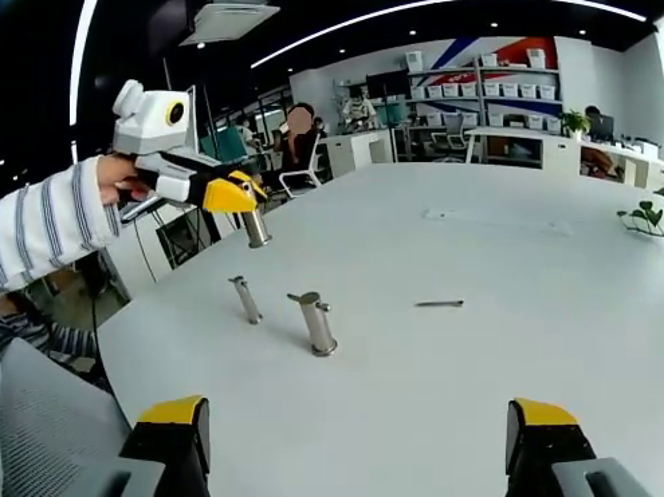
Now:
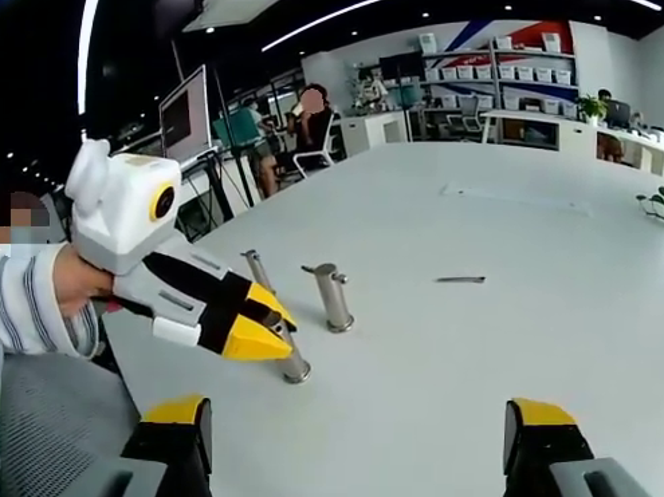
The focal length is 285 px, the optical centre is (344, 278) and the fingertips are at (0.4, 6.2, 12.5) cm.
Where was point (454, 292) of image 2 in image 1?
[435, 316]
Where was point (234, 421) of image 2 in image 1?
[226, 437]
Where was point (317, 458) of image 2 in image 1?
[307, 471]
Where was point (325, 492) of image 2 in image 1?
out of view
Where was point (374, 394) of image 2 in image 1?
[359, 413]
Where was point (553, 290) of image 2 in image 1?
[531, 310]
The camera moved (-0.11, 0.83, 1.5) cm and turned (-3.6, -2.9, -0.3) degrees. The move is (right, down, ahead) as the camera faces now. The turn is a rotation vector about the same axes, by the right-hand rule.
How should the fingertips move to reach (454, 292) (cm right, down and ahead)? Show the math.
Same point in image 1: (435, 316)
Lens distortion: small
Corrected for the turn = (435, 316) rotated by (3.6, 2.9, 0.3) degrees = (450, 299)
Shift in y = 299 − 292 = 7 px, too small to triangulate
Depth ≈ 27.5 cm
Right of the camera ≈ 11.2 cm
Down from the camera ≈ 1.4 cm
Offset = (right, down, depth) − fingertips = (11.2, 1.4, 27.5) − (0.4, 6.2, 12.5) = (10.8, -4.8, 15.0) cm
If I closed now, would that point be between the fingertips? no
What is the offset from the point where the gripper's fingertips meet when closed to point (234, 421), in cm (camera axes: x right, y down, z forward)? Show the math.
Same point in image 1: (226, 437)
Lens distortion: too large to triangulate
Depth ≈ 20.0 cm
Right of the camera ≈ -9.0 cm
Down from the camera ≈ 11.7 cm
Offset = (right, down, depth) − fingertips = (-9.0, 11.7, 20.0) − (0.4, 6.2, 12.5) = (-9.4, 5.5, 7.5) cm
If I closed now, would that point be between the fingertips? no
